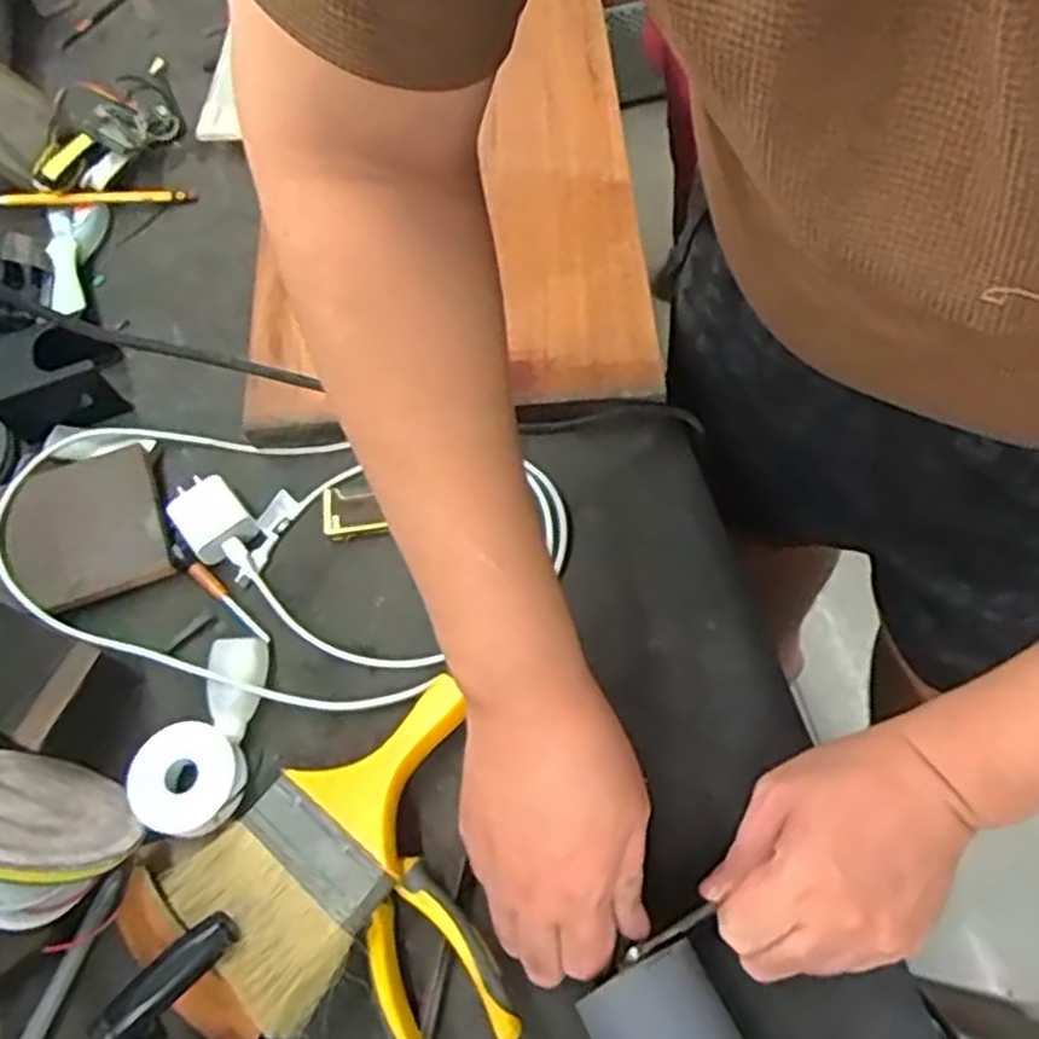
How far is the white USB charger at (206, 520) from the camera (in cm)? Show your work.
Edges: (196, 477), (247, 541)
Physical span: about 5.4 cm
Apparent span = sqrt((247 - 196)^2 + (541 - 477)^2) = 82 px
Focal length: about 870 px
Depth = focal length * physical span / apparent span = 870 * 5.4 / 82 = 57.3 cm
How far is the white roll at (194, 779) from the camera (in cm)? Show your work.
Edges: (126, 777), (247, 777)
Physical span: about 7.1 cm
Apparent span = 247 - 126 = 121 px
Depth = focal length * physical span / apparent span = 870 * 7.1 / 121 = 51.0 cm
